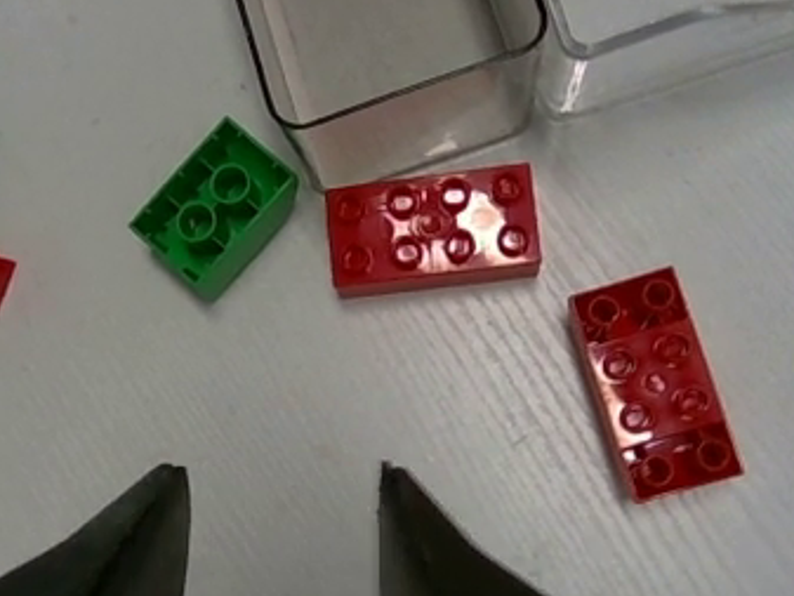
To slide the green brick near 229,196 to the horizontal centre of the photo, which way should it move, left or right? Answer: right
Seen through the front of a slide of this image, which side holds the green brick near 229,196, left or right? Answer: left
